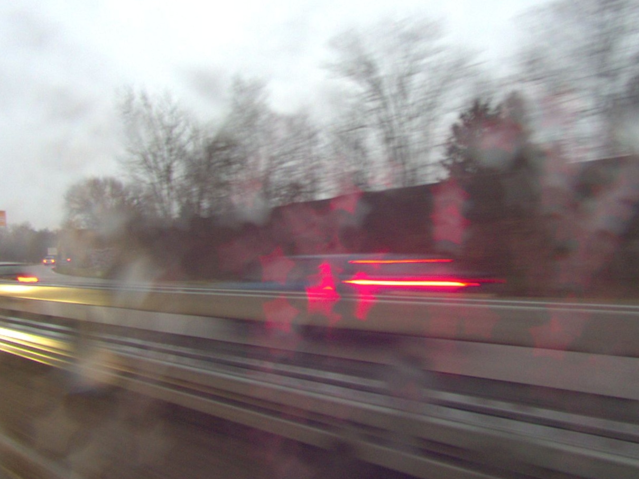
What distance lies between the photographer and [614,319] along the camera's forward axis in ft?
7.01

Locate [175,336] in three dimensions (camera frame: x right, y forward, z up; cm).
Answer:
(-275, 997, -180)

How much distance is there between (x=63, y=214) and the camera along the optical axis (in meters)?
69.0

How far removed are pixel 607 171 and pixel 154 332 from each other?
60.1ft

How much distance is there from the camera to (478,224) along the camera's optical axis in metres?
24.3

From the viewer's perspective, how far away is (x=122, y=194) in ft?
238

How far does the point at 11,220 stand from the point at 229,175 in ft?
151

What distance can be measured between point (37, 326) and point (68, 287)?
187 centimetres

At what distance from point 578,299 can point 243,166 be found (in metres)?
35.1

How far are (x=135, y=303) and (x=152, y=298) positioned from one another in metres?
0.29

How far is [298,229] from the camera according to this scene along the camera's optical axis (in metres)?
30.6

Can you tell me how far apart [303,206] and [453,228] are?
43.8 feet

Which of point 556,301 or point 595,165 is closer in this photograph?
point 556,301

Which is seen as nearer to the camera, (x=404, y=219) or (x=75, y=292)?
(x=75, y=292)

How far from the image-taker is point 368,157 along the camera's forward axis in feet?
82.6

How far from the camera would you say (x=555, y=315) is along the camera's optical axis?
2278 mm

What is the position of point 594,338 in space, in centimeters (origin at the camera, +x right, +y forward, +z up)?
(112, 215, -39)

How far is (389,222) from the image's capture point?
29984mm

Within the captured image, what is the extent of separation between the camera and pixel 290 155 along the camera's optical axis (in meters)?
33.8

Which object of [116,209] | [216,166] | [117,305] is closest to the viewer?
[117,305]

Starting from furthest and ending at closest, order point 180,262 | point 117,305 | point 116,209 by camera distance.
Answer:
point 116,209 > point 180,262 > point 117,305

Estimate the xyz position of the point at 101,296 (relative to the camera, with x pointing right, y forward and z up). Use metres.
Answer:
(-2.11, 5.08, -0.53)

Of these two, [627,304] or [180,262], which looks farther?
[180,262]
